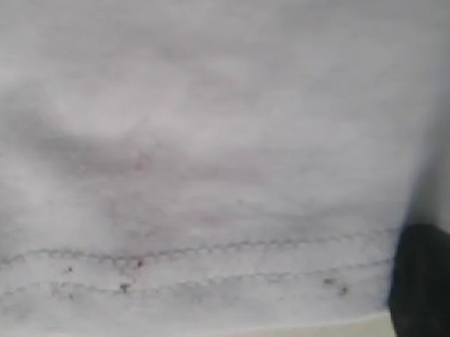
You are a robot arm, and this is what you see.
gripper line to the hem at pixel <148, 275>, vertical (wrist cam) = Down 0.002 m
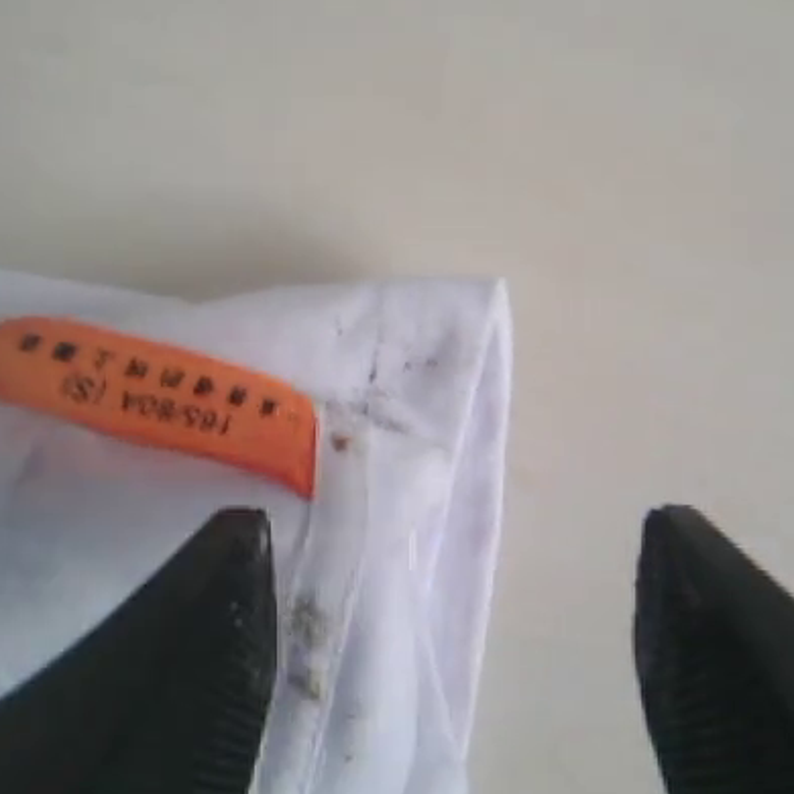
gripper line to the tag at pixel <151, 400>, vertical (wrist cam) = Up 0.006 m
